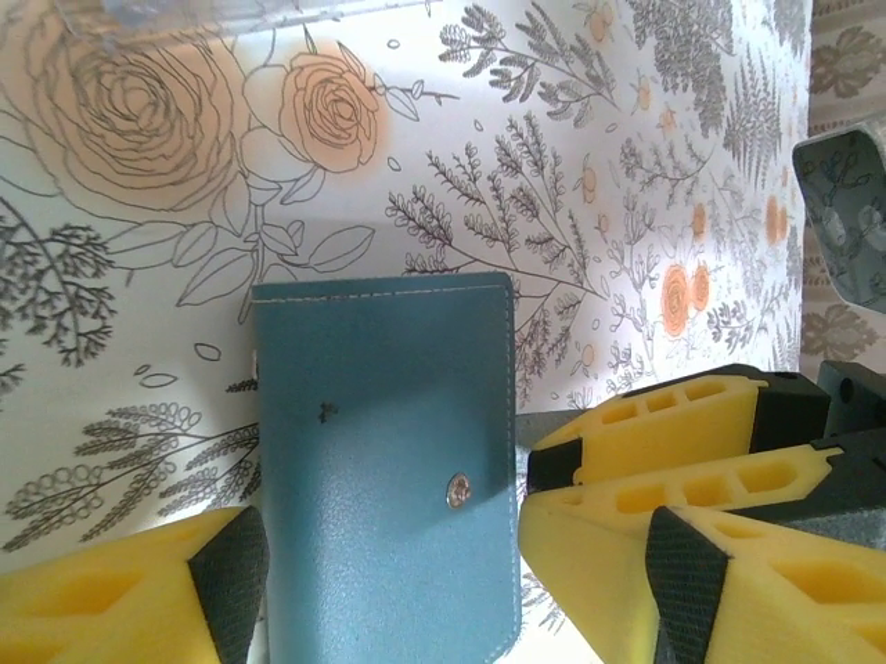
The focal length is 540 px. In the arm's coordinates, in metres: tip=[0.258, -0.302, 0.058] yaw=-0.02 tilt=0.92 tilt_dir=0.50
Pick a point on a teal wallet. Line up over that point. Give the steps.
Teal wallet: at (385, 374)
Where the gripper would land: (365, 498)
Error right in the image ~ 0.005 m
Error up in the image ~ 0.025 m
Image right, in the arm's axes = (cos(yaw), sin(yaw)) = (cos(-0.02), sin(-0.02)) = (1.000, -0.020)
Image up, in the arm's axes = (-sin(yaw), cos(yaw)) = (0.020, 1.000)
Move = error right * image right + error up * image up = 0.005 * (1.000, -0.020) + 0.025 * (0.020, 1.000) = (0.005, 0.025) m
Goal = tip + move = (0.258, -0.302) + (0.005, 0.025) = (0.263, -0.277) m
Distance to move = sqrt(0.005**2 + 0.025**2) = 0.025 m
Lined up before the move (within 0.02 m)? 0.025 >= 0.02, so no
